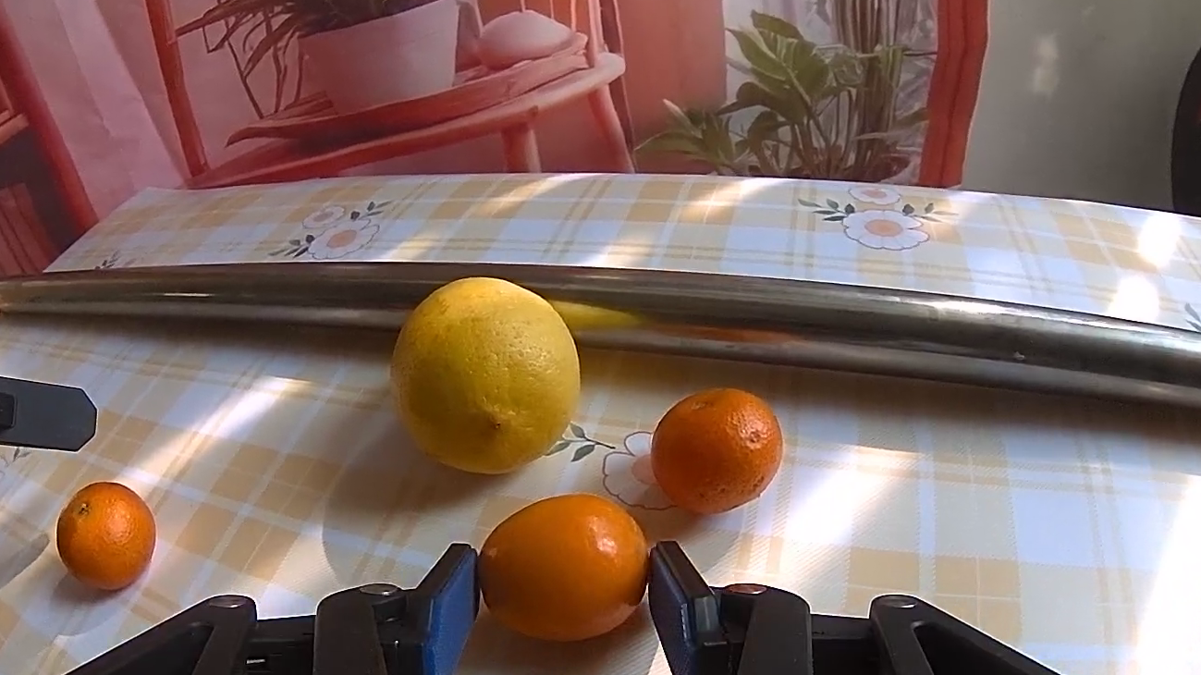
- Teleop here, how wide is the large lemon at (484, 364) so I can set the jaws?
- 0.054 m
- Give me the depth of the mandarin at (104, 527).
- 0.186 m
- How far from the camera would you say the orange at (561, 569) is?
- 0.133 m
